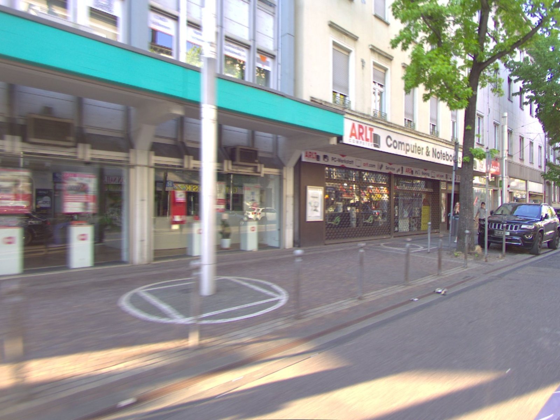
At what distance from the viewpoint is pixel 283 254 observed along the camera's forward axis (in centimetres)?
987

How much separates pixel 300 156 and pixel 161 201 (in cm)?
461

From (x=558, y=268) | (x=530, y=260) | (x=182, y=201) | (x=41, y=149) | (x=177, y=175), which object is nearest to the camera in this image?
(x=41, y=149)

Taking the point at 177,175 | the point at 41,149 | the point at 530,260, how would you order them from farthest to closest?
the point at 177,175
the point at 530,260
the point at 41,149

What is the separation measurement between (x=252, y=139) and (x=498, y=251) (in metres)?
8.87

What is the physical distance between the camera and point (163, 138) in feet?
30.3

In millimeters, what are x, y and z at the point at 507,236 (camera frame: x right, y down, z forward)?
(7102, 781, 10516)

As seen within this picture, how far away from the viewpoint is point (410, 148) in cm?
1258

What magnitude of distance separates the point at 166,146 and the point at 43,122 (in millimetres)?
2723

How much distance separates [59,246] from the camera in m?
8.18

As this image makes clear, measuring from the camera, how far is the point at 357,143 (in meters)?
10.6

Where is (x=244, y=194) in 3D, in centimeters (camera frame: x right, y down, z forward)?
(-109, -45, 1071)

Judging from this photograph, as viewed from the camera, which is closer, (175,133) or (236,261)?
(236,261)

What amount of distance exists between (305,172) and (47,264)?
7.44m

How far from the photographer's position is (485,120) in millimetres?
22568

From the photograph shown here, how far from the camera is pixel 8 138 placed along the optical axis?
263 inches

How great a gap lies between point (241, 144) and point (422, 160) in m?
8.45

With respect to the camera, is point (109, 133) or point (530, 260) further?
point (530, 260)

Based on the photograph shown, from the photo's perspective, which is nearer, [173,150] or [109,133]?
[109,133]

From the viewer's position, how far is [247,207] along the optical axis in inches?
427

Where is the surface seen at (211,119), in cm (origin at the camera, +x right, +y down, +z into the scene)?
(-113, -143, 579)

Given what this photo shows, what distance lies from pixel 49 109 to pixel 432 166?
15.5 m

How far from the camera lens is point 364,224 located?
1404cm
